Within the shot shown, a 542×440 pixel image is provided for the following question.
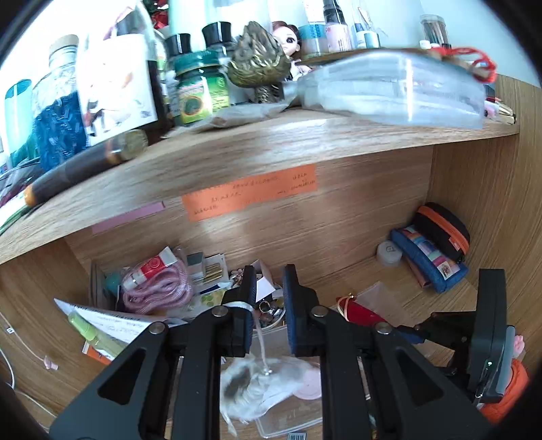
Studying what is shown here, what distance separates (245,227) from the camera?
0.320m

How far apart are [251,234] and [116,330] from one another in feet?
0.798

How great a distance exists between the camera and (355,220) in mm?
378

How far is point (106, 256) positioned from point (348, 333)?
0.379 metres

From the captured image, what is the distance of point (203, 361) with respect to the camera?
0.051 meters

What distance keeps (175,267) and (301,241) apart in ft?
0.691

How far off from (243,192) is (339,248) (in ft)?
0.746

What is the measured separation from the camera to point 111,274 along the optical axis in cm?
29.1

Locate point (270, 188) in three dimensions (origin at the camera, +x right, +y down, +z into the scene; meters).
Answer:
(-0.001, -0.047, 0.298)

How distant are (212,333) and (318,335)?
3.9 centimetres

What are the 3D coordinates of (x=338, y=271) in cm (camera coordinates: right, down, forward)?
(14.9, 11.2, 43.2)

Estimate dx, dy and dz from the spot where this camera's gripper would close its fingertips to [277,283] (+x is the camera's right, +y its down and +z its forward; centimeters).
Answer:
(1.2, 7.9, 23.9)

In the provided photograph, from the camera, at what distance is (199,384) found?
42 mm

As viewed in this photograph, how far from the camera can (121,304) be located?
0.830ft

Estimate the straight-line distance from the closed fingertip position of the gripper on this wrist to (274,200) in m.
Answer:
0.191

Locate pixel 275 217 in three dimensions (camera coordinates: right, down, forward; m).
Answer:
(0.007, -0.005, 0.325)

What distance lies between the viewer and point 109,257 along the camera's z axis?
278 mm

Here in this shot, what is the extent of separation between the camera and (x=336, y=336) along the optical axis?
63mm

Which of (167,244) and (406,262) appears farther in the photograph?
(406,262)

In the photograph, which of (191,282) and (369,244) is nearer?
(191,282)

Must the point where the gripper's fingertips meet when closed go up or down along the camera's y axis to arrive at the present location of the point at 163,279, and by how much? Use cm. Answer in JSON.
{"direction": "down", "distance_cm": 4.6}

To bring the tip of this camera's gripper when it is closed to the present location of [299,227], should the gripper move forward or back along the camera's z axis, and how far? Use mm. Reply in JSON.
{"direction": "forward", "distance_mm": 214}

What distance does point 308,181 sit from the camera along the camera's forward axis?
30.8cm

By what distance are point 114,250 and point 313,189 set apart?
0.347 m

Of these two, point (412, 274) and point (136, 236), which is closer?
point (136, 236)
